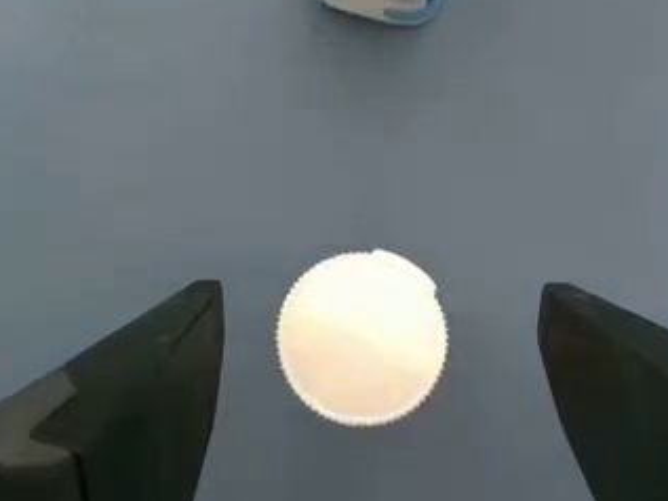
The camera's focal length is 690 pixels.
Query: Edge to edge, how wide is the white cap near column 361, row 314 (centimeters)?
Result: 2.5
